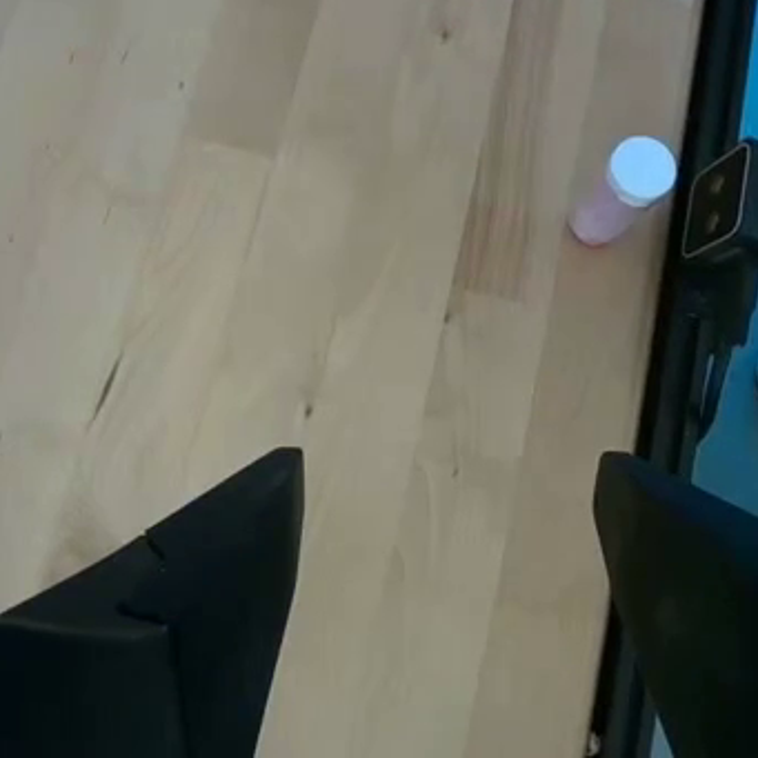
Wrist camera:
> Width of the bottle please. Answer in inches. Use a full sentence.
The bottle is approximately 0.8 inches in width.
